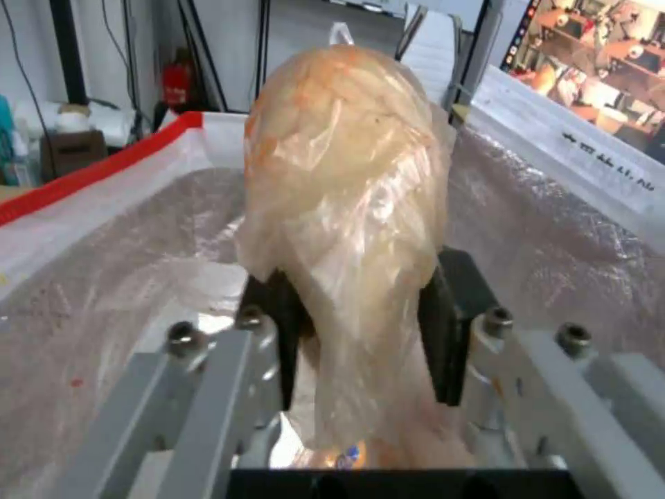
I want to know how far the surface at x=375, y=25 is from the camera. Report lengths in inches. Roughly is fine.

105 inches

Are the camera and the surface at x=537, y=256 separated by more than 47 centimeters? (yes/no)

No

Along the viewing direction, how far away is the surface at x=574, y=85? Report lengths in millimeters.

966 millimeters

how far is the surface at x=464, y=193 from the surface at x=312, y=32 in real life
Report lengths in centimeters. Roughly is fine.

265 centimeters

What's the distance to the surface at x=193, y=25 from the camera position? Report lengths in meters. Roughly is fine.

2.22 meters

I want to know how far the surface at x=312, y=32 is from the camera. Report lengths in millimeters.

2606 millimeters

